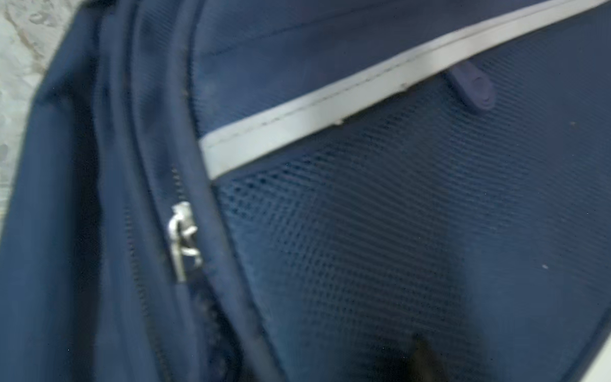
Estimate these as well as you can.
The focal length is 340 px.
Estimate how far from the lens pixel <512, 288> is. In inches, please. 4.0 in
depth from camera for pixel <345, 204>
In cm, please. 8.2 cm
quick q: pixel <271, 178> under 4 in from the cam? yes
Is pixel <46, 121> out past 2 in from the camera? yes
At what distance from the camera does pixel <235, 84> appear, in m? 0.079 m
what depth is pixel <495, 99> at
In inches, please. 4.3 in
